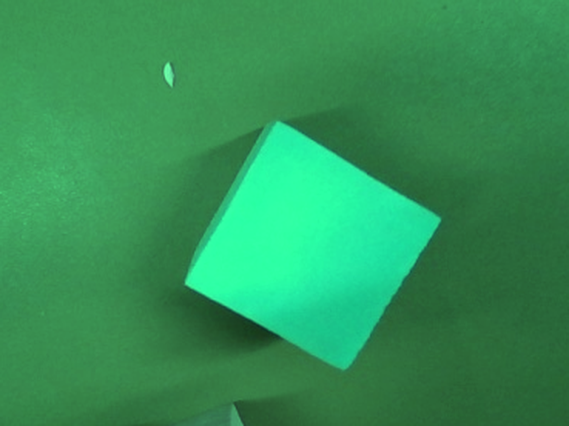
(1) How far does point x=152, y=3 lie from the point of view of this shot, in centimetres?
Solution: 23.4 cm
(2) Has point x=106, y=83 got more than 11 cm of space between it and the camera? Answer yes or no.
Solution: yes
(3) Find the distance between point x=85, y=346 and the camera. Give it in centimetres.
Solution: 24.8 cm
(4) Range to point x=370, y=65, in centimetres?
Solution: 24.2 cm
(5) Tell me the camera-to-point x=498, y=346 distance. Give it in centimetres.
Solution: 26.0 cm
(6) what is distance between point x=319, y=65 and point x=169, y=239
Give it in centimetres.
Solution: 9.3 cm
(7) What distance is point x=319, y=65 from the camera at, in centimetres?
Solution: 24.1 cm
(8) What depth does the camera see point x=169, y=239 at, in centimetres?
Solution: 24.5 cm
